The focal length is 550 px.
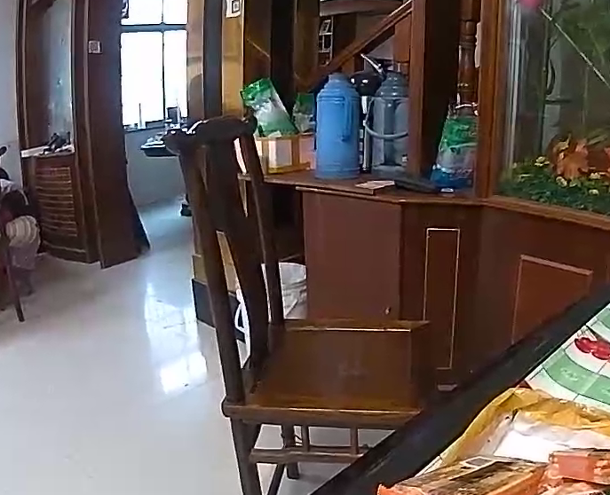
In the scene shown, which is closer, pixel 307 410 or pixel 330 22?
pixel 307 410

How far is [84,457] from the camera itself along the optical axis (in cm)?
159.0

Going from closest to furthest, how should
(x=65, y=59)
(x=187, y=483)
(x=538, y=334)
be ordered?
(x=538, y=334) → (x=187, y=483) → (x=65, y=59)

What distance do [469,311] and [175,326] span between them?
146.3 centimetres

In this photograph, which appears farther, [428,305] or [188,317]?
[188,317]

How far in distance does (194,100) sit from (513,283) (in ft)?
5.029

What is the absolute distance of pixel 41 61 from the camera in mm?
4161

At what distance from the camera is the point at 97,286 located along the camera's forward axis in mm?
3236

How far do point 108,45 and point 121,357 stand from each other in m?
2.206

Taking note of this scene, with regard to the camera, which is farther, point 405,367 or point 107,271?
point 107,271

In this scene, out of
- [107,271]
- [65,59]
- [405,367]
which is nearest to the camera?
[405,367]

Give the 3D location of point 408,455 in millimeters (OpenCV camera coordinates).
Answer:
(79, 162, 401)

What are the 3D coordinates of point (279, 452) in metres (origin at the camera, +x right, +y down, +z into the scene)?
(-0.060, 0.411, 1.055)

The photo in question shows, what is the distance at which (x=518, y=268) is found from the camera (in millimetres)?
1527

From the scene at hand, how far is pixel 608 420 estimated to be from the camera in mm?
376

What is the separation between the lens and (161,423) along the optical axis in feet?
5.806

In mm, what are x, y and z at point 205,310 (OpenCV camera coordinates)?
(-476, 287, 2572)

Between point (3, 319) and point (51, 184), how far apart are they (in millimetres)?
1426

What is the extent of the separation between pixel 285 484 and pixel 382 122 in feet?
3.818

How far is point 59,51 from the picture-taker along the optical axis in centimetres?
397.4

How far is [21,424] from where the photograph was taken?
5.878ft

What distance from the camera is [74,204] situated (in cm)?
368.7

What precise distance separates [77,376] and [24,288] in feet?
4.792
